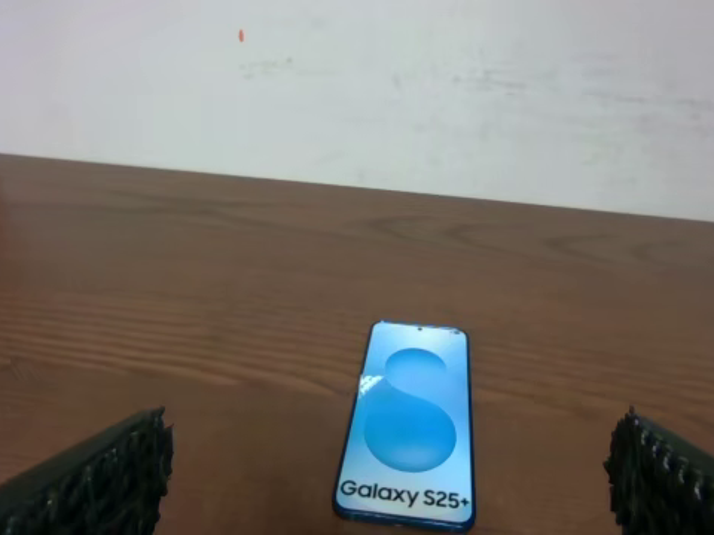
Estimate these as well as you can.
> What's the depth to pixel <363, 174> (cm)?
61.4 cm
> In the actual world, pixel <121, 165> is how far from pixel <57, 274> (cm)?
25.9 cm
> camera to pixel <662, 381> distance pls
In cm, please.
33.7 cm
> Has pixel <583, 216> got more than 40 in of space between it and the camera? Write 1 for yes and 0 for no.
0
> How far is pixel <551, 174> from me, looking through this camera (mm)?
583 mm
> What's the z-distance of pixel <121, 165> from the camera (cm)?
64.6 cm
